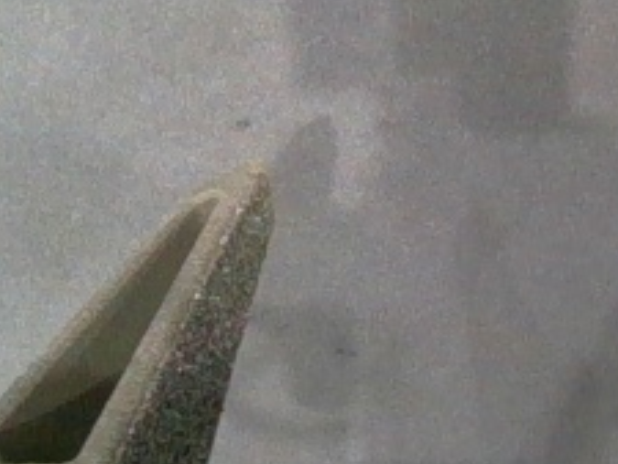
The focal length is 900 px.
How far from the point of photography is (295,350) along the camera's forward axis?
228 millimetres

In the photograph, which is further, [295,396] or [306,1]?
[295,396]

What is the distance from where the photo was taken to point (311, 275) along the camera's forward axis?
0.728 ft

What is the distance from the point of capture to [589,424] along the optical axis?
0.222m

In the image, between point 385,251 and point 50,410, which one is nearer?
point 50,410

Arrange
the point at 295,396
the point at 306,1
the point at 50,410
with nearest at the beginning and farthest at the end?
the point at 50,410 < the point at 306,1 < the point at 295,396

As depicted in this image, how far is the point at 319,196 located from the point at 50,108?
0.062 m

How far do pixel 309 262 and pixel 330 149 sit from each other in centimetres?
2.8

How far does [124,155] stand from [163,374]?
0.441 feet

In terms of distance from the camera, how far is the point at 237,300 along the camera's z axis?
118 millimetres

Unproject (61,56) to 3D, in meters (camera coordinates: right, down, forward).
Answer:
(-0.052, -0.039, 0.215)

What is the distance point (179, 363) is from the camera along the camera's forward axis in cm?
9.5

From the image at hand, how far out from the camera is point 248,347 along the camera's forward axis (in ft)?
0.753

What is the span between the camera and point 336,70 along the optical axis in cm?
20.6

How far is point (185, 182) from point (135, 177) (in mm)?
11

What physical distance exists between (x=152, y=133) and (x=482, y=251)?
0.080m

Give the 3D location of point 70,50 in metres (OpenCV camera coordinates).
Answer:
(-0.050, -0.040, 0.214)

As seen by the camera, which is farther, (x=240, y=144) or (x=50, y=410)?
(x=240, y=144)

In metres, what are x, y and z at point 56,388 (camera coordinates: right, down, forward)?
(-0.023, 0.015, 0.093)

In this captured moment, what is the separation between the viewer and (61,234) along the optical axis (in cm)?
22.7

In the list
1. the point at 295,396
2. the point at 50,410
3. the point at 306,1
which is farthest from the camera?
the point at 295,396

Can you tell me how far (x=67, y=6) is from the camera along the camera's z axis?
0.211m

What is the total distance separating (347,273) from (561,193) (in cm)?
5.5
